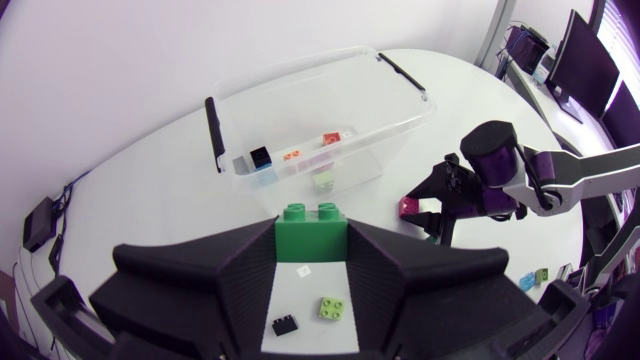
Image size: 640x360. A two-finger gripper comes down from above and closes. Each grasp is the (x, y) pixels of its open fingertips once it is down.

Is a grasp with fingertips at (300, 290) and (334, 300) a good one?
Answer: No

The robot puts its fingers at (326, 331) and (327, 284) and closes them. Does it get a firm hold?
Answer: Yes

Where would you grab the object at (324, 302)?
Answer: [[313, 305], [348, 311]]

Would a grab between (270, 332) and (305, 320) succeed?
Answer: Yes

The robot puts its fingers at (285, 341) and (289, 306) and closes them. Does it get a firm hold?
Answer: Yes

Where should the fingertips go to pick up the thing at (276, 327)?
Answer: [[279, 310], [293, 336]]

